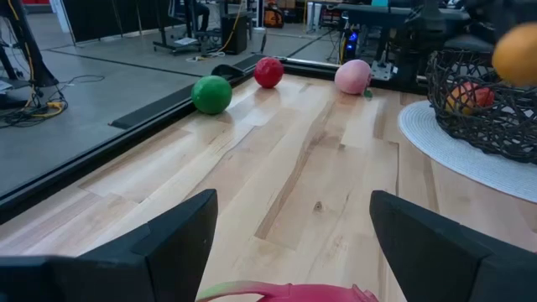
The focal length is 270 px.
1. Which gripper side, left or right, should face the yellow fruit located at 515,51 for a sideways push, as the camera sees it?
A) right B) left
A) right
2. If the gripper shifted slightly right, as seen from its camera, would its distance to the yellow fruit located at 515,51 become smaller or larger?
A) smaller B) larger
A) smaller
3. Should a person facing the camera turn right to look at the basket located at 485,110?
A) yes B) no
B) no
